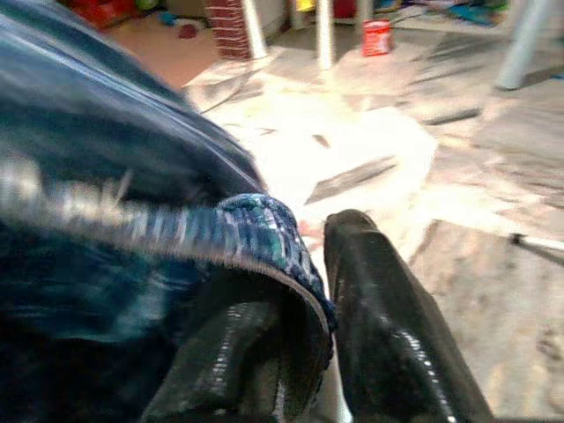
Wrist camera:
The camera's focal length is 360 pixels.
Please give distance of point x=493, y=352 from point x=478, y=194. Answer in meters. 0.460 meters
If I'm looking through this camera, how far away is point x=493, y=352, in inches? 30.3 inches
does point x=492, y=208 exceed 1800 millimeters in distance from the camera no
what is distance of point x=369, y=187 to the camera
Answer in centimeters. 111.9 centimeters
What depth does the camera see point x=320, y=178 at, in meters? 1.176 meters
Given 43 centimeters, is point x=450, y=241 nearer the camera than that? no
